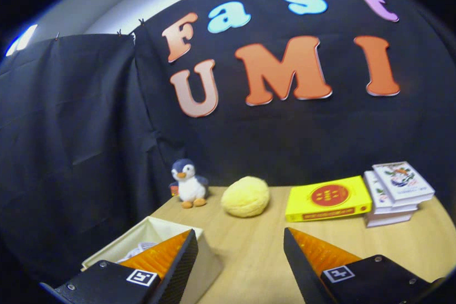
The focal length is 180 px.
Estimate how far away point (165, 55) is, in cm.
84.2
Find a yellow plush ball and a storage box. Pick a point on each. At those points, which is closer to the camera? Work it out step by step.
Yellow plush ball: at (245, 196), depth ≈ 58.2 cm
Storage box: at (155, 229), depth ≈ 41.7 cm
Depths: 41.7 < 58.2
Closer: storage box
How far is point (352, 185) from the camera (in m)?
0.54
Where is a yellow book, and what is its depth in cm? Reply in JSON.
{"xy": [336, 199], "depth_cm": 50.7}
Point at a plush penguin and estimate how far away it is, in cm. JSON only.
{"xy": [191, 183], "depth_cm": 73.6}
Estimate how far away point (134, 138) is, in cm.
100.9
